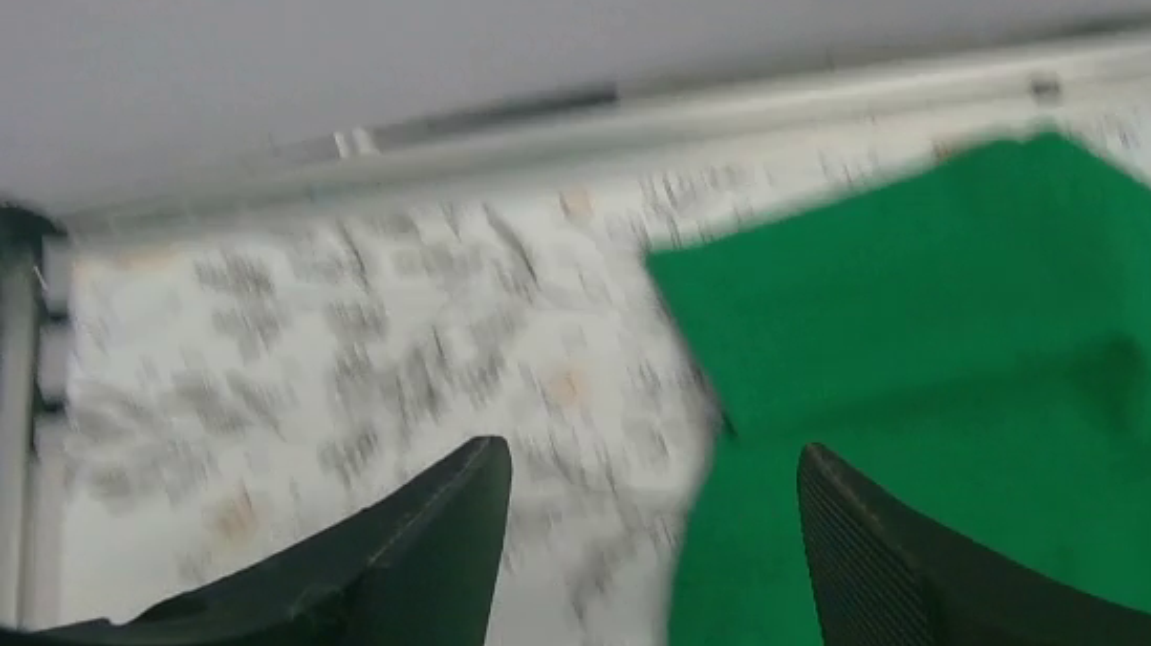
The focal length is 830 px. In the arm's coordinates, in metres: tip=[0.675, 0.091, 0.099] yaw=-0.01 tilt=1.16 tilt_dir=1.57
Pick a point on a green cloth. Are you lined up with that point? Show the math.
Green cloth: pixel (1059, 365)
Where the gripper would land if it went straight down: (654, 501)
Error right in the picture ≈ 0.109 m
Error up in the picture ≈ 0.036 m
Picture right, in the arm's axes = (cos(yaw), sin(yaw)) = (cos(-0.01), sin(-0.01)) = (1.000, -0.010)
Picture up, in the arm's axes = (-sin(yaw), cos(yaw)) = (0.010, 1.000)
Move = error right × picture right + error up × picture up = 0.109 × (1.000, -0.010) + 0.036 × (0.010, 1.000) = (0.109, 0.035) m
New position = tip + move = (0.675, 0.091) + (0.109, 0.035) = (0.784, 0.126) m
Distance to move = √(0.109² + 0.035²) = 0.114 m
Lined up (within 0.02 m)? 0.114 ≥ 0.02, so no
